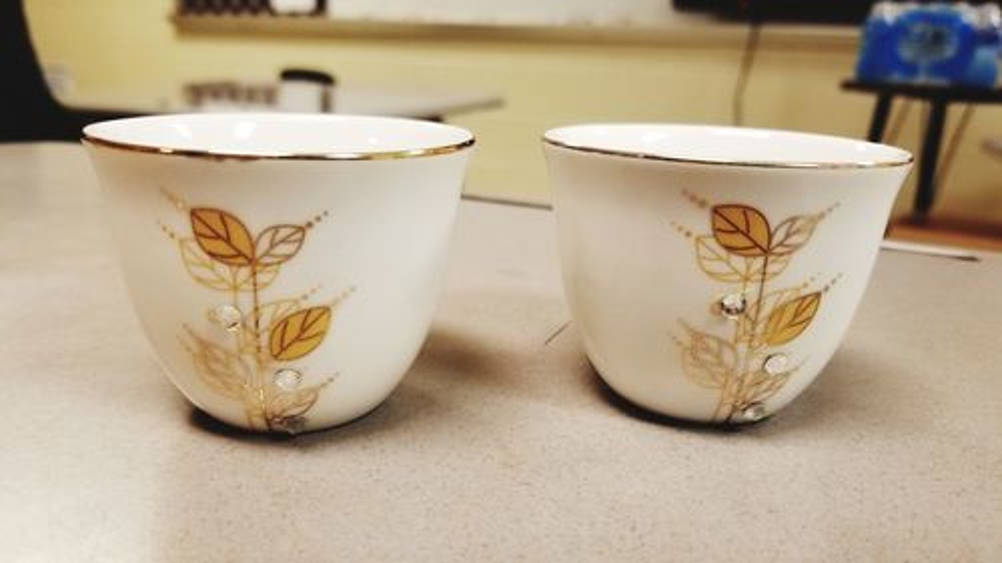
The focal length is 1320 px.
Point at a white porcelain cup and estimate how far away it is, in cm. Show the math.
Pixel: (281, 255)
Edge pixels: (109, 215), (437, 291)
Size in pixels = sqrt((437 - 109)**2 + (291 - 215)**2) = 337 px
Real size ~ 6.4 cm
Distance = focal length * real size / size in pixels = 1320 * 6.4 / 337 = 25.1 cm
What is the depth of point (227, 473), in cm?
24.7
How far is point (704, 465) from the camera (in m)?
0.258
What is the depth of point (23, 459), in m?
0.250
